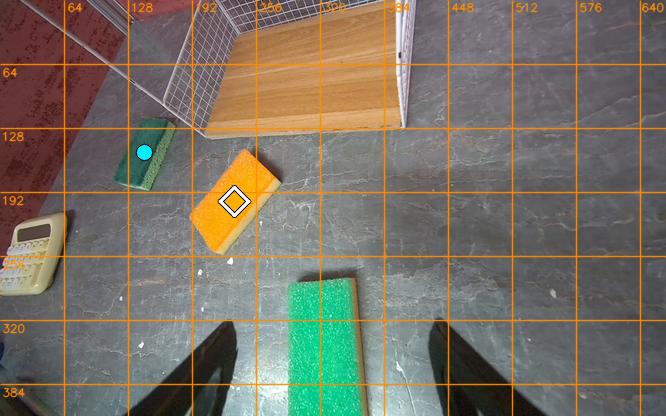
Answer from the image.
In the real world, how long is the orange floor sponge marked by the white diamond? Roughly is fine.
12 cm

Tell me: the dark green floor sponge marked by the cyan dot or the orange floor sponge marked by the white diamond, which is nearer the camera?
the orange floor sponge

